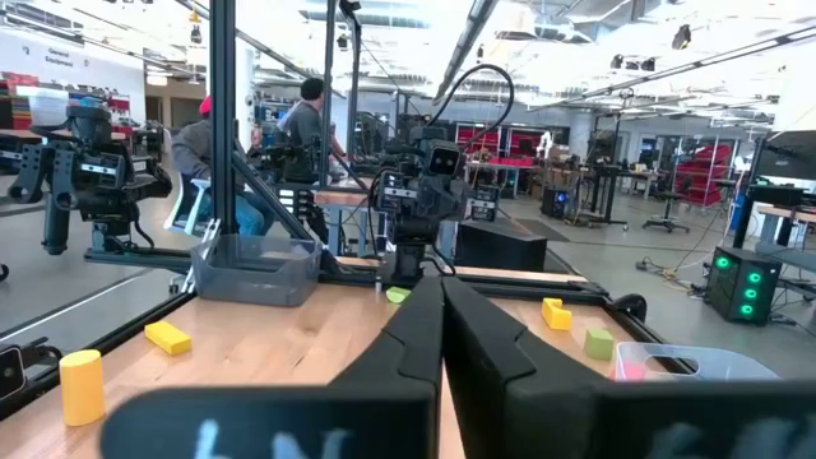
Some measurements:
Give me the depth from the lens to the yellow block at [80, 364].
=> The yellow block at [80, 364] sits about 37.2 cm away.
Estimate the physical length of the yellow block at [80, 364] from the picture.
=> About 6.8 cm, I think.
